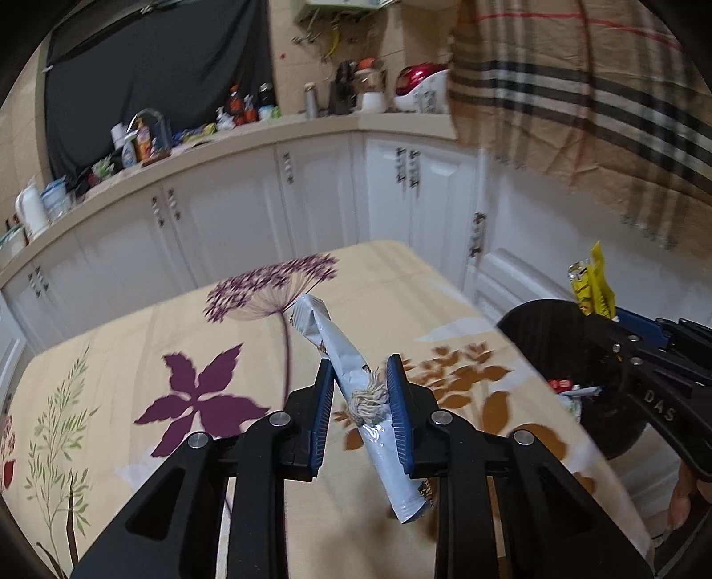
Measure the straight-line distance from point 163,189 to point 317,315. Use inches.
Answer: I get 38.0 inches.
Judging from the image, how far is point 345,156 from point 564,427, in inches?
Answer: My estimate is 42.0 inches.
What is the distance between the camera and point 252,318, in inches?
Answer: 10.5 inches.
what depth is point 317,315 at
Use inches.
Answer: It's roughly 5.2 inches from the lens.
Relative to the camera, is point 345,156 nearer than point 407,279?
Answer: No.
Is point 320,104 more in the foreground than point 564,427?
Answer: No.
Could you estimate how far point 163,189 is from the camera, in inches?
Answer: Looks like 28.0 inches.
